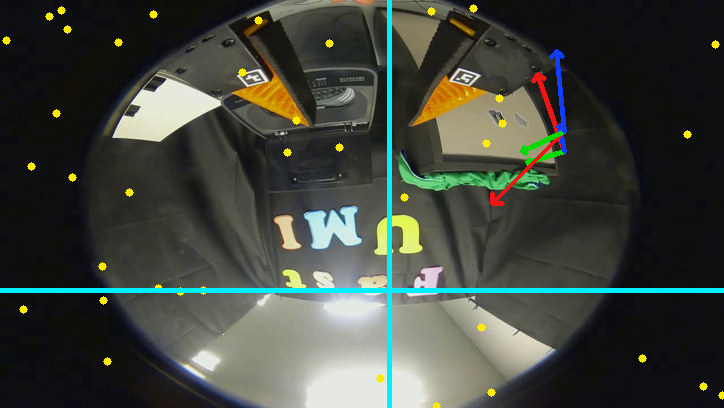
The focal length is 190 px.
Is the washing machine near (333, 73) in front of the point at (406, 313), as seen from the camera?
Yes.
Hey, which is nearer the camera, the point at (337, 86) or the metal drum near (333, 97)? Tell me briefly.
Going with the point at (337, 86).
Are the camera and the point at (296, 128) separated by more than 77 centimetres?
No.
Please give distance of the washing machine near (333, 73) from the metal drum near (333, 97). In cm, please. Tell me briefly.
Roughly 22.2 centimetres in a straight line.
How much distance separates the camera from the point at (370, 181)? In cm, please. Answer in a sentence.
I'd say 56.9 centimetres.
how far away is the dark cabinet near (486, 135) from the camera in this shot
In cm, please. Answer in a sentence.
It's about 25.1 centimetres away.
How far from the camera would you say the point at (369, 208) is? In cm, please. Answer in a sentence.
The camera is 115.4 centimetres from the point at (369, 208).
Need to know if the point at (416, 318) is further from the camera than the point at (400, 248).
Yes.
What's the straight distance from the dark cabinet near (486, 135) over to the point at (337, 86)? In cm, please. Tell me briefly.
Around 31.6 centimetres, point to point.
